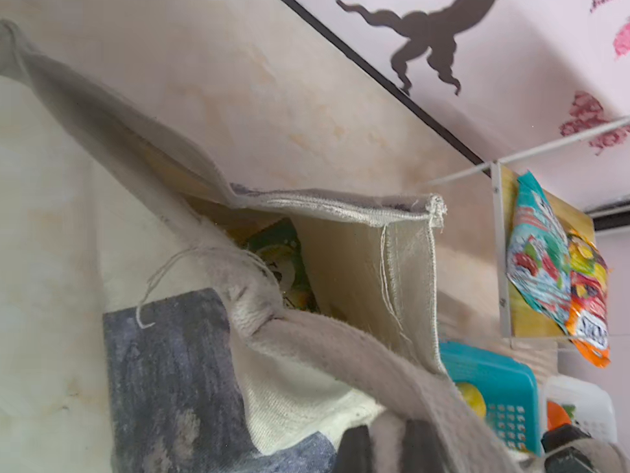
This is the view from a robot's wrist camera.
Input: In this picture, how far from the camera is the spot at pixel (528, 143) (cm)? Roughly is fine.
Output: 79
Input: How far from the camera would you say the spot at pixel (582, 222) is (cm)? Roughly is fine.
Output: 64
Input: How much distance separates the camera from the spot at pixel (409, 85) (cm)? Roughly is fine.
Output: 71
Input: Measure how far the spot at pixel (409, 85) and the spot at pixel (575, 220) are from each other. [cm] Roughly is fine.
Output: 34
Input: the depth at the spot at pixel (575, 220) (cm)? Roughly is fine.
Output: 63
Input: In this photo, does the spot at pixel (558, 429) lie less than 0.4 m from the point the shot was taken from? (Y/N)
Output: Y
